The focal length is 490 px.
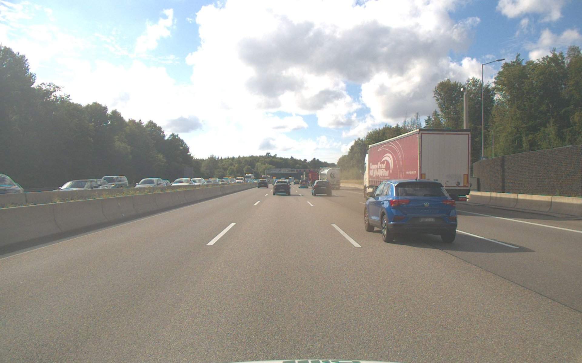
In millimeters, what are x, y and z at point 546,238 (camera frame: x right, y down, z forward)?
(6796, 1550, 13241)

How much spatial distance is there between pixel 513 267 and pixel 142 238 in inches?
343

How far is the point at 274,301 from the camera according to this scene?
614 cm

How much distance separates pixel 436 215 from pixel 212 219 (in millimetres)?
10051

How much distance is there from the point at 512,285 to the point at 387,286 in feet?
6.06

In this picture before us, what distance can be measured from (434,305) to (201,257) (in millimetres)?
5082

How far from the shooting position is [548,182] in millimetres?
31323

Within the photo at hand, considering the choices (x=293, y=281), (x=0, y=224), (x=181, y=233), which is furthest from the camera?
(x=181, y=233)

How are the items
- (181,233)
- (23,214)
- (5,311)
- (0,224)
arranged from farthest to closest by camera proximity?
(181,233)
(23,214)
(0,224)
(5,311)

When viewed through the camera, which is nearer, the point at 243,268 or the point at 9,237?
the point at 243,268

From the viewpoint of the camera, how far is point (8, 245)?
10.6 meters

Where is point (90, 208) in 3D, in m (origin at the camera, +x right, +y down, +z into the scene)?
(-6.52, 0.91, 15.55)

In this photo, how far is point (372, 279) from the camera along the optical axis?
7612mm

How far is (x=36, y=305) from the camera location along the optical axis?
5916 millimetres

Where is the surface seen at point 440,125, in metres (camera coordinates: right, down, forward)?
(6.75, -2.37, 22.79)

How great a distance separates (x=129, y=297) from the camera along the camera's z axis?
634 centimetres

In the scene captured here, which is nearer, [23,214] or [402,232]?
[402,232]

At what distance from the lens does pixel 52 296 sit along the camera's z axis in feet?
21.0

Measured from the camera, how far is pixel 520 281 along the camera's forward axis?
24.9ft

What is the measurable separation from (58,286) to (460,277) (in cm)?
608

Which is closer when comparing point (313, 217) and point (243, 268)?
point (243, 268)

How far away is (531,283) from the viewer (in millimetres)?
7370

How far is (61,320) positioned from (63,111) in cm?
8081
